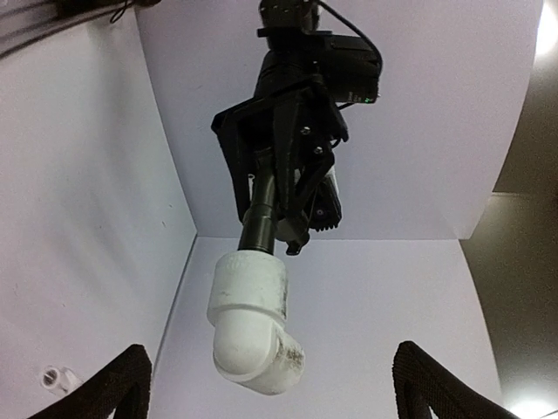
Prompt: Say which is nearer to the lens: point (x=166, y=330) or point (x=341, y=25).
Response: Point (x=341, y=25)

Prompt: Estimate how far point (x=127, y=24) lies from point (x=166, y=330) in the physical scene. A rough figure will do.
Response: 77 cm

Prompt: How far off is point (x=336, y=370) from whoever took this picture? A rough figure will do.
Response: 68 cm

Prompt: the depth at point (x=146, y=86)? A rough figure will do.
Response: 62 cm

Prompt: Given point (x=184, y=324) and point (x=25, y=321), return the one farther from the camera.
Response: Point (x=184, y=324)

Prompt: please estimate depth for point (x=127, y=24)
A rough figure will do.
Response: 51 cm

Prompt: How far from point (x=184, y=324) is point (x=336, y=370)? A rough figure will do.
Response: 43 cm

